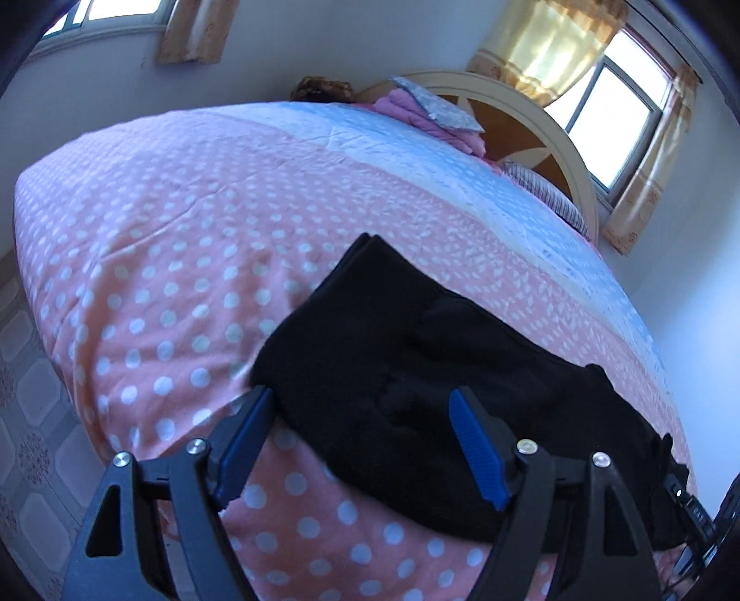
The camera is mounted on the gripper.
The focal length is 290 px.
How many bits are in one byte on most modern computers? Eight bits
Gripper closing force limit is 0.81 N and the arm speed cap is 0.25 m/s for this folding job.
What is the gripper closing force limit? 0.81 N
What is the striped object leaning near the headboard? It looks like a pillow.
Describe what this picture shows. A gripper with two blue-padded fingers is held over a dark piece of clothing lying on a bed in a room with curtained windows.
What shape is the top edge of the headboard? A rounded arch
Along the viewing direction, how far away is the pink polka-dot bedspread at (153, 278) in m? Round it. 0.13
